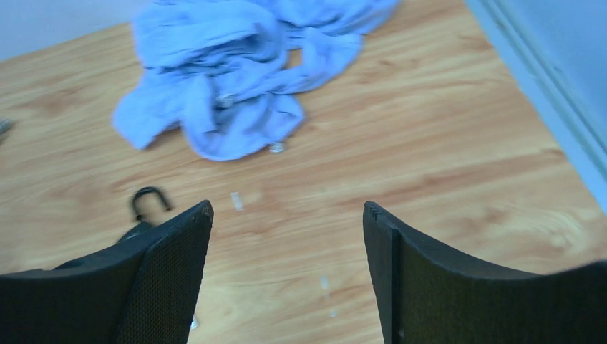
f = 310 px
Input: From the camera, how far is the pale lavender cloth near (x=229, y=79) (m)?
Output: Approx. 0.405 m
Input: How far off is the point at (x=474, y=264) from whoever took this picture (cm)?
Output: Approx. 7.7 cm
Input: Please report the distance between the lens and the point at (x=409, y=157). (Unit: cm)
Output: Approx. 36.6 cm
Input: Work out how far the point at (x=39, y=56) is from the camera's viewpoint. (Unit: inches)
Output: Approx. 22.5 in
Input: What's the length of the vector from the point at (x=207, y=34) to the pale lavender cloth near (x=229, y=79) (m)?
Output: Approx. 0.067 m
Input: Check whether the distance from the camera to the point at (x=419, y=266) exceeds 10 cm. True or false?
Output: False
